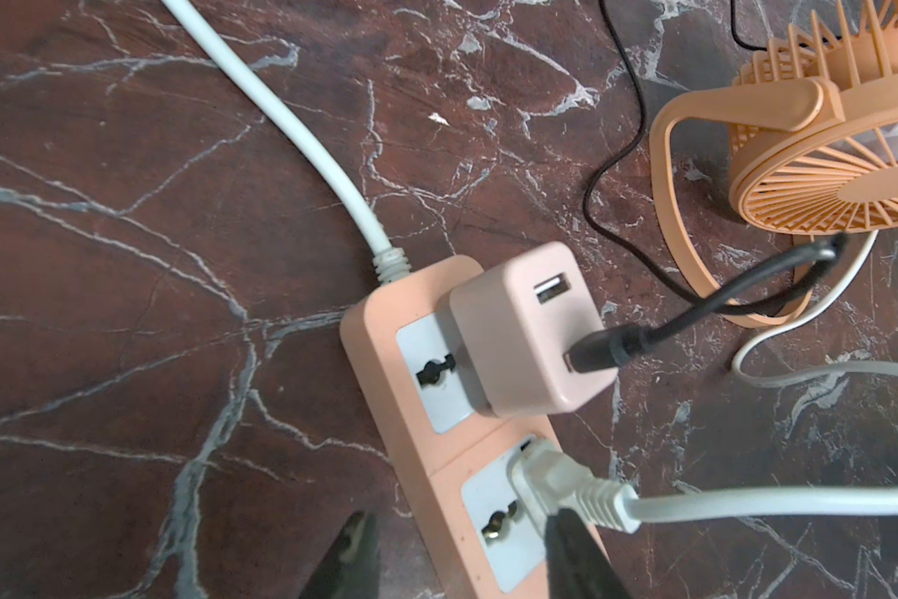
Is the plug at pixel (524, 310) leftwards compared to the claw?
no
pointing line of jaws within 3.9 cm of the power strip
yes
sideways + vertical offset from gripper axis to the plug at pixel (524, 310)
1.6 cm right / 2.5 cm up
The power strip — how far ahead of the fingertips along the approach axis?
around 4.5 cm
